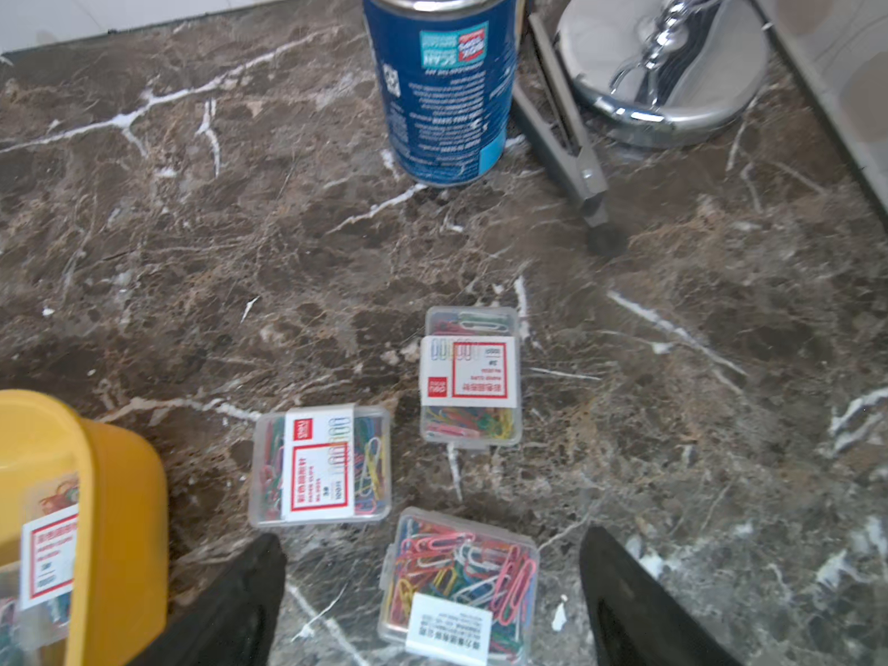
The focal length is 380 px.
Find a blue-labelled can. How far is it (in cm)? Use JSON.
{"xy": [443, 43], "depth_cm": 17.5}
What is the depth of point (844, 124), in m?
0.315
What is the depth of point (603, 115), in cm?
25.9
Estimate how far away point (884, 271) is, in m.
0.230
